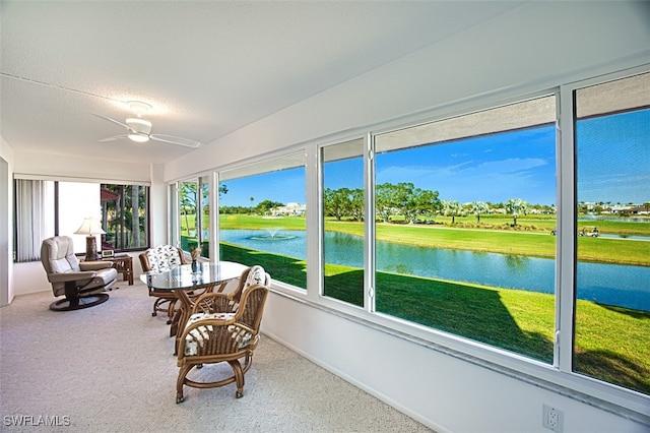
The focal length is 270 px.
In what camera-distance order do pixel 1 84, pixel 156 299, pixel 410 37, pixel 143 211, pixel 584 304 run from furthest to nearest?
pixel 143 211 > pixel 156 299 > pixel 1 84 > pixel 410 37 > pixel 584 304

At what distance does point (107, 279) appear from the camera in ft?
14.7

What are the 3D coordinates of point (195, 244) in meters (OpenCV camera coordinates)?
(-2.54, 0.55, 5.40)

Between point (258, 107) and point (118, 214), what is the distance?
533 cm

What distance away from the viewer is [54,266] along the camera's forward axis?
13.9 feet

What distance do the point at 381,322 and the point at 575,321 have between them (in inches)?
46.3

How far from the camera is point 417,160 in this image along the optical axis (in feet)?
8.65

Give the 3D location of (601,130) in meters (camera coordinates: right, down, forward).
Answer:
(1.39, -0.43, 1.39)

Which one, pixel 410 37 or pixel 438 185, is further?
pixel 438 185

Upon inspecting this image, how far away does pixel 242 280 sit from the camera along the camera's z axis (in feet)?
8.86

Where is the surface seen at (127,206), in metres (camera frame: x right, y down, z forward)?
(-4.56, -0.22, 6.34)

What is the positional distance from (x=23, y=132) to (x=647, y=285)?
21.0ft

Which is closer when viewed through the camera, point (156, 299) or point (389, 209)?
point (389, 209)

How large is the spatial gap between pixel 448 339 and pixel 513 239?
3.33 ft

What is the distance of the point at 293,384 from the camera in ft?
7.71

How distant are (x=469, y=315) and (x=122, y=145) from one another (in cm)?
555

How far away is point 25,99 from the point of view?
266 cm

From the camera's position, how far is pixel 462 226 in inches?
96.8

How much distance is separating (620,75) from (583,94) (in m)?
0.14

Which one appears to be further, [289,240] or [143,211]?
[143,211]

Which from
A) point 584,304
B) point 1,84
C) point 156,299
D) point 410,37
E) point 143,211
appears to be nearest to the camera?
point 584,304

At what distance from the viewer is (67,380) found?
2400 millimetres

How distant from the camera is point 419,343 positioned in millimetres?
1906
